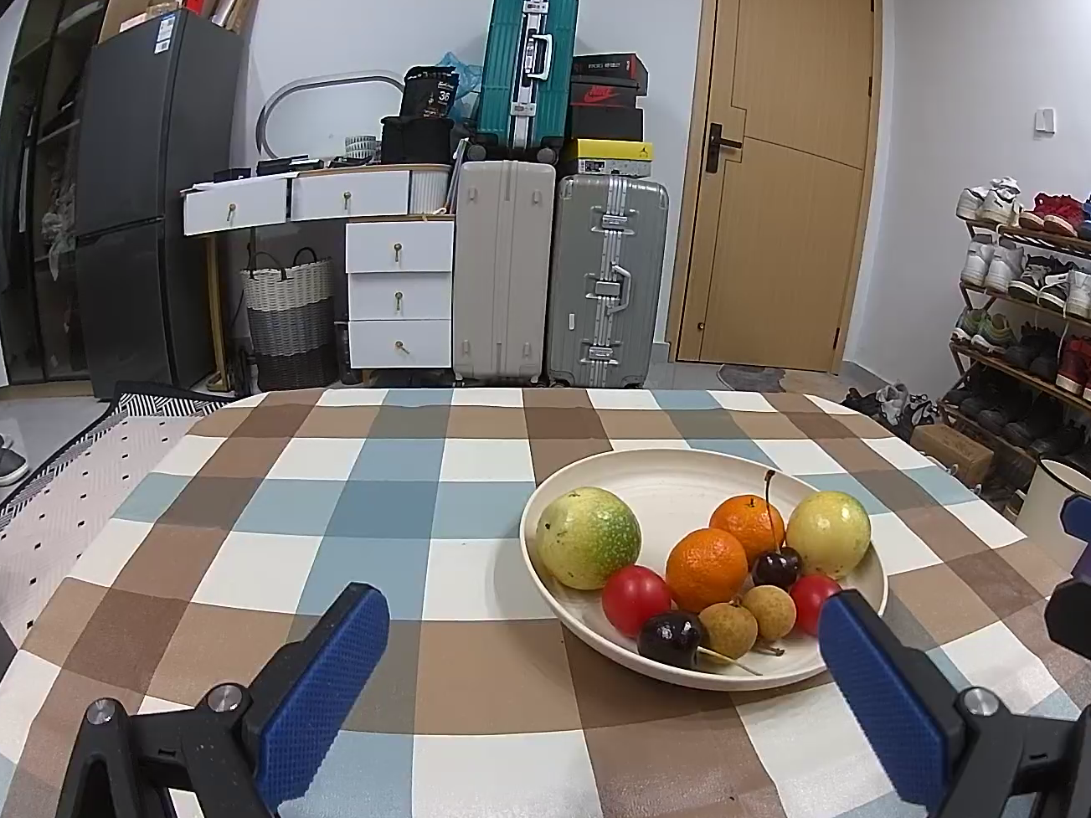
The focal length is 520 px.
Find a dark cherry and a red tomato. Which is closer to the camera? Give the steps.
Dark cherry: at (668, 638), depth ≈ 20.0 cm
Red tomato: at (636, 593), depth ≈ 22.3 cm
Depths: 20.0 < 22.3
Closer to the camera: dark cherry
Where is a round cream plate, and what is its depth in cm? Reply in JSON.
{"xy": [673, 491], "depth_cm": 35.7}
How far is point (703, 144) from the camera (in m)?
2.269
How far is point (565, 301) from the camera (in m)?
1.792
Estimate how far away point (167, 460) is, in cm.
33.1
